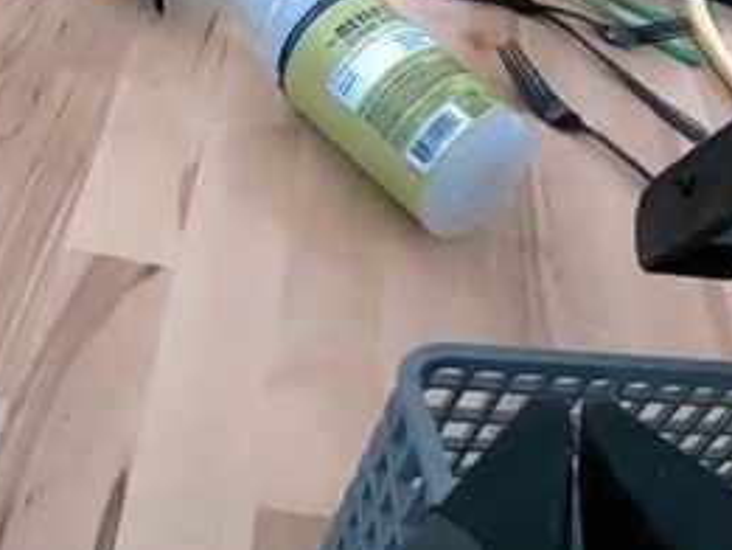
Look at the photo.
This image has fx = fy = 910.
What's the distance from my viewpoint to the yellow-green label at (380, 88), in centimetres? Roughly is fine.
41
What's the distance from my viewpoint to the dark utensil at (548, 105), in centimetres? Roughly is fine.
54
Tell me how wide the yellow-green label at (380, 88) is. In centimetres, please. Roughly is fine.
6
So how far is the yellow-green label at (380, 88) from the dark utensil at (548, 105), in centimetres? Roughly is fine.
15
